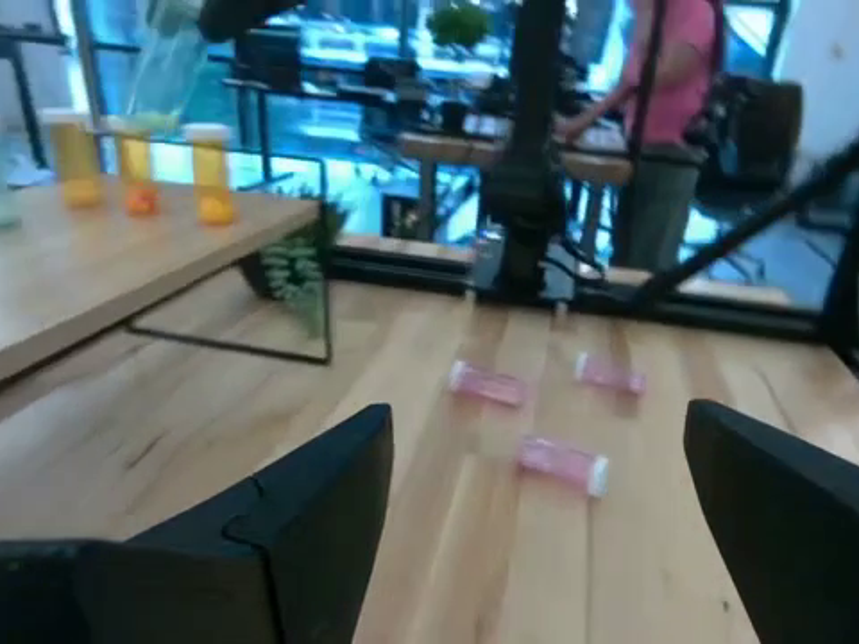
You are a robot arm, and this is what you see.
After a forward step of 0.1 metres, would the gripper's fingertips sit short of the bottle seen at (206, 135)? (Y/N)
Y
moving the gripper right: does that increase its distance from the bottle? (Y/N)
Y
